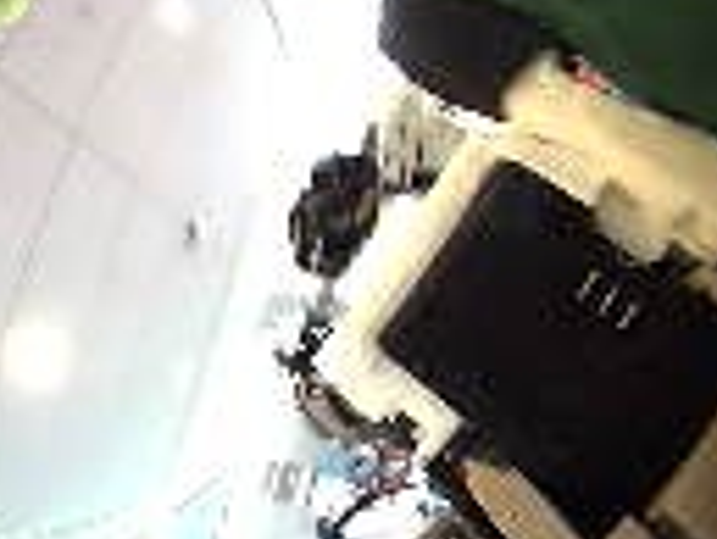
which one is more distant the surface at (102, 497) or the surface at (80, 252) the surface at (102, 497)
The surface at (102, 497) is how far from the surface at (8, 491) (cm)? around 91 cm
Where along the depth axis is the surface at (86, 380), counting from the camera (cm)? around 209 cm
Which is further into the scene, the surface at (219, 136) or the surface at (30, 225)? the surface at (219, 136)
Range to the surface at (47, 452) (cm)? around 181 cm
